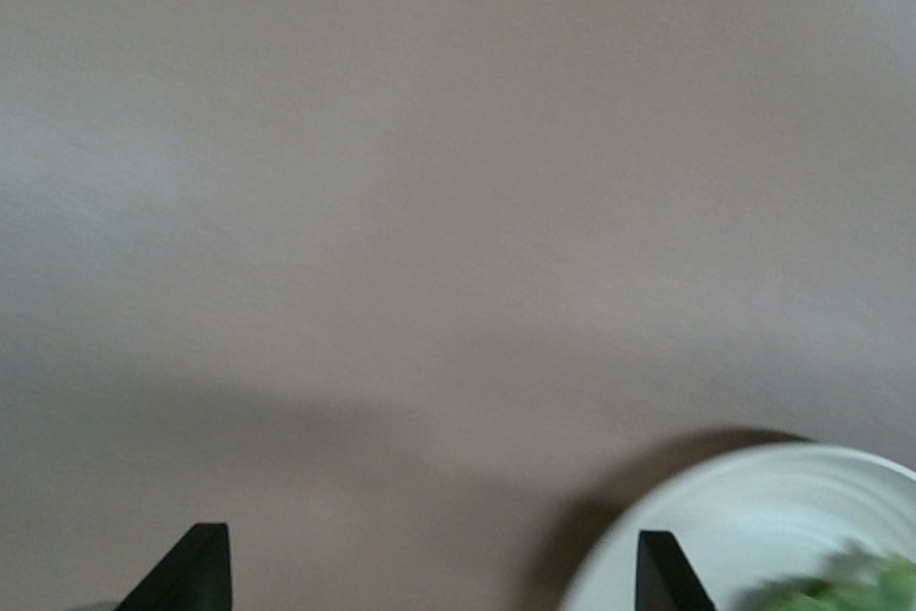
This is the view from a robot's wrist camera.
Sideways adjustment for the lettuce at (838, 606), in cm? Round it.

right by 15 cm

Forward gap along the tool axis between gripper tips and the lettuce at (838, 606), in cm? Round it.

approximately 10 cm

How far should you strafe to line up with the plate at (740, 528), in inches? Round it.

right by 5 in

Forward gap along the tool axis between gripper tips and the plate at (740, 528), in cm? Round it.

approximately 11 cm

